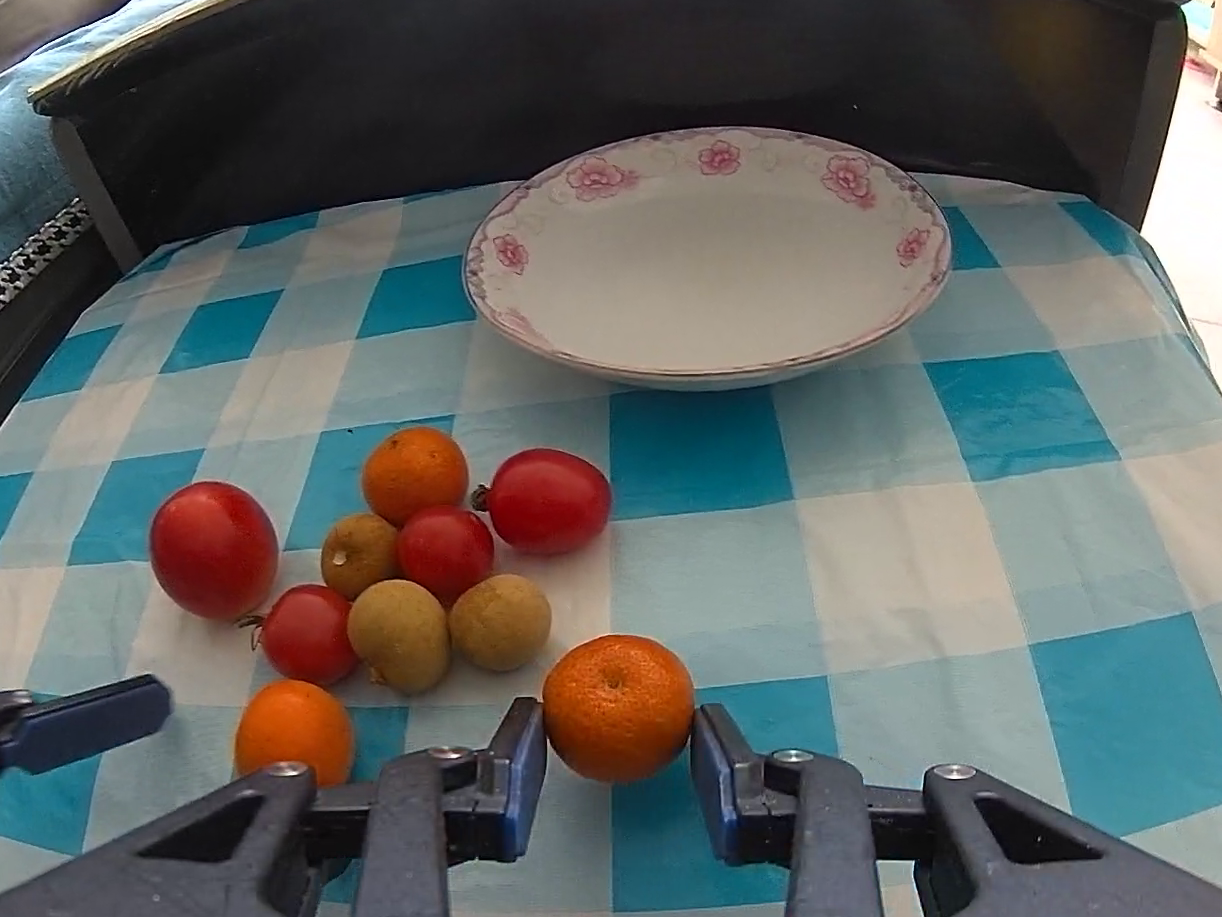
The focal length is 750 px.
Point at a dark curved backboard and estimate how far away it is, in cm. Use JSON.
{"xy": [609, 22], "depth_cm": 27.8}
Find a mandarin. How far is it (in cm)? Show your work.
Position in the image: (621, 707)
Endpoints: (610, 634), (629, 783)
Size in the image = sqrt((629 - 610)^2 + (783 - 634)^2) = 150 px
True size ≈ 2.8 cm
Distance = focal length * true size / size in the image = 750 * 2.8 / 150 = 14.0 cm
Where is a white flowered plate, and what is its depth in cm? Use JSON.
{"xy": [709, 292], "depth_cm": 27.4}
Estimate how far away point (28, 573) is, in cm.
24.4
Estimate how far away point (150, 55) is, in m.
0.279
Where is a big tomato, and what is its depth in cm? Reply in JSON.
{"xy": [214, 549], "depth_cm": 20.0}
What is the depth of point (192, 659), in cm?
21.3
